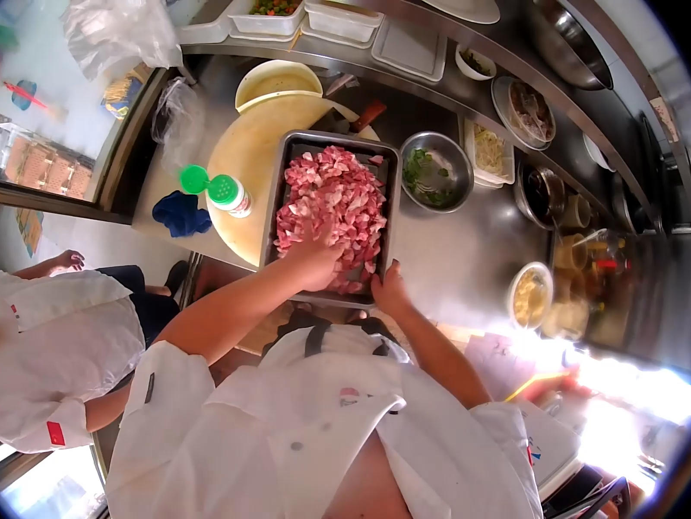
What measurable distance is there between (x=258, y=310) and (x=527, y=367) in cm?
263.5

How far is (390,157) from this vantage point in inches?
24.17

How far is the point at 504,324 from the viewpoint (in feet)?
2.763

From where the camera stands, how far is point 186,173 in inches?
15.76

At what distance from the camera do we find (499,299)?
80.4 centimetres

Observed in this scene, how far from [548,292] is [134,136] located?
4.704 feet

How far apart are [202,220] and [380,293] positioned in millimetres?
503

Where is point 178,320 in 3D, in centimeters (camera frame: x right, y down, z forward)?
(-24.8, 9.5, 33.4)

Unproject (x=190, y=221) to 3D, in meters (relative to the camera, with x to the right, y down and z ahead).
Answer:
(-0.429, -0.103, 0.640)

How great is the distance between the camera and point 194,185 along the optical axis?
0.420 metres

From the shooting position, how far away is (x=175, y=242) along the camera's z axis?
0.662 metres

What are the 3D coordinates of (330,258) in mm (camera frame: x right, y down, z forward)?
(-27, -2, 489)

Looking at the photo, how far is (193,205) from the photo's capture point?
64.3 centimetres

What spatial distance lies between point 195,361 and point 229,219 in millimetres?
393

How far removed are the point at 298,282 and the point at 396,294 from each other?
228 mm

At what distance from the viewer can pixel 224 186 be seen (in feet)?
1.432

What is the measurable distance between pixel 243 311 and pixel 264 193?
0.339 meters

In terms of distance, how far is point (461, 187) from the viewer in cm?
68.9
